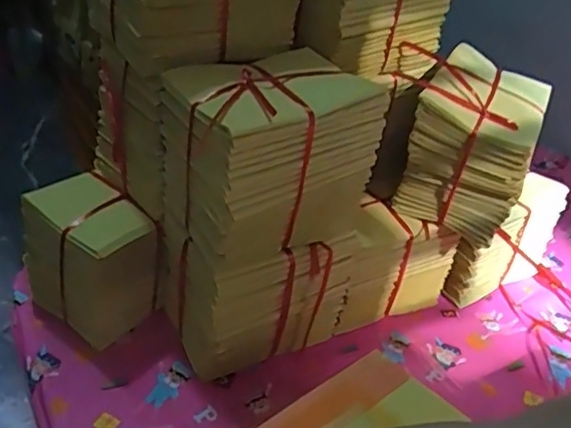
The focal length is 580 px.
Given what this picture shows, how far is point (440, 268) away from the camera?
0.705m

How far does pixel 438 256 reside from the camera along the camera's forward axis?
0.692 m

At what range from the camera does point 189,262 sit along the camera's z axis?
565 mm

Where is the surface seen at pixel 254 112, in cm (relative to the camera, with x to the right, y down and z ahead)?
(-2.4, -7.8, 44.9)

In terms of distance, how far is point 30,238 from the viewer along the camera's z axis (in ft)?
2.016

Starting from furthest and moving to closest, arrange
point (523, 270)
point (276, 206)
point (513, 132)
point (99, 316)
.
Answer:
point (523, 270), point (99, 316), point (513, 132), point (276, 206)

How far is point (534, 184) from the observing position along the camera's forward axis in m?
0.736

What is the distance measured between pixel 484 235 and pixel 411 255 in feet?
0.267

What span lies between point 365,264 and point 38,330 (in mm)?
371

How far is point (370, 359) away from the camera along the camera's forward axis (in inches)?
19.81

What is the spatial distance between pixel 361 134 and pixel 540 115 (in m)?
0.222

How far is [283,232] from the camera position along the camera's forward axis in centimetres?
52.3

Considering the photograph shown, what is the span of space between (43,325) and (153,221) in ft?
0.620

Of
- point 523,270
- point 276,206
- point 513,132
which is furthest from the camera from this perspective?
point 523,270

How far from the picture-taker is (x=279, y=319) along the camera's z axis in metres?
0.590

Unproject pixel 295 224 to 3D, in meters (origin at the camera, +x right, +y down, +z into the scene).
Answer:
(0.009, 0.010, 0.529)

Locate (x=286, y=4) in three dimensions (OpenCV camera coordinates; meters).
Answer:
(0.001, -0.195, 0.545)

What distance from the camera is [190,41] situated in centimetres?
50.9

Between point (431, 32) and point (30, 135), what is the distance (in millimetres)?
2189

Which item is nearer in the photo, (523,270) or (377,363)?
(377,363)

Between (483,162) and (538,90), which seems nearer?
(483,162)

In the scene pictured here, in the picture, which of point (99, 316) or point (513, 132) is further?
point (99, 316)

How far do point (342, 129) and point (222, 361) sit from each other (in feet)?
0.864
